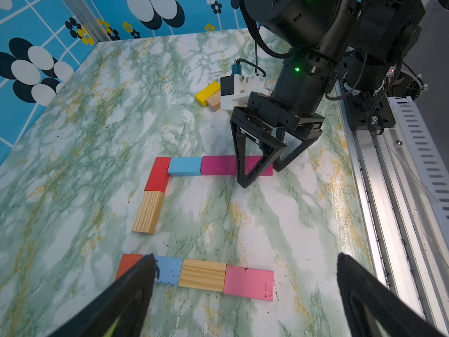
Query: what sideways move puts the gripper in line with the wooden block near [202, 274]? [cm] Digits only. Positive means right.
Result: -5.0
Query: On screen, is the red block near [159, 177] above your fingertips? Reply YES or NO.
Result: YES.
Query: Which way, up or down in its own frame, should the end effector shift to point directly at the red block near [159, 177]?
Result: down
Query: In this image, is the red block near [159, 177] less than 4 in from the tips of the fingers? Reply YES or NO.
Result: NO.
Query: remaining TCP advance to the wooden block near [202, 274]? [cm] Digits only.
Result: 9.0
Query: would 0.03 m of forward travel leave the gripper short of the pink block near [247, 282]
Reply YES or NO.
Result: YES.
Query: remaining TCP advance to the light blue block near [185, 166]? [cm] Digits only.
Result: 22.1
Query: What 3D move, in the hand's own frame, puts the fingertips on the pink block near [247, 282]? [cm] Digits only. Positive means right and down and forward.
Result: (0.6, 14.2, 7.8)
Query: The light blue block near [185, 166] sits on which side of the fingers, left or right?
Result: left
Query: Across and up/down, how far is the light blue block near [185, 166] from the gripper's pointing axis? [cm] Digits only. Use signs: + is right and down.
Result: (-9.6, 7.1)
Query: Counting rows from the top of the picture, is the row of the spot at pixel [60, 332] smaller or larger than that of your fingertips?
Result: Larger.
